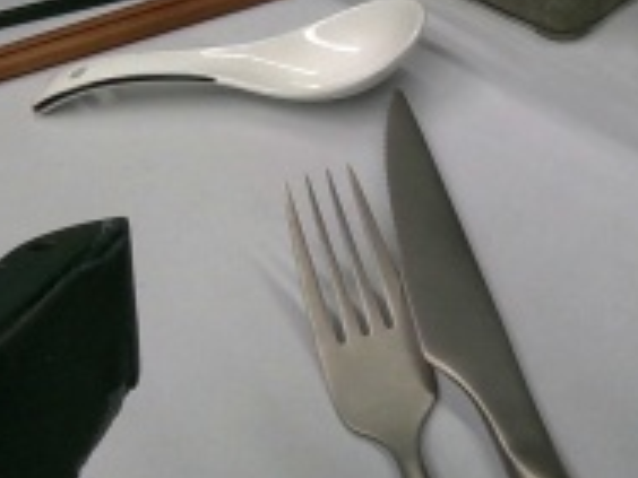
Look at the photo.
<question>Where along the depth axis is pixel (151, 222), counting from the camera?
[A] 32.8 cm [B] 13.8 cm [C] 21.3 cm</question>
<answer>[C]</answer>
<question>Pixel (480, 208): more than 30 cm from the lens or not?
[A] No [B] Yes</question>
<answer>[A]</answer>
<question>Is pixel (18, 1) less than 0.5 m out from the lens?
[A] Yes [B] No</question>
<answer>[A]</answer>
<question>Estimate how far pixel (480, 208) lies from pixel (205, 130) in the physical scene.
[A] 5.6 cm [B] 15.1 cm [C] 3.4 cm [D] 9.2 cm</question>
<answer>[D]</answer>
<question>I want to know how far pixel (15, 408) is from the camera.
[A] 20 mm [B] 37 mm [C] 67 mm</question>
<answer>[C]</answer>
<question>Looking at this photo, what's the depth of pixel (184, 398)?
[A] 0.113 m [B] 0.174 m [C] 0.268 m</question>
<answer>[B]</answer>
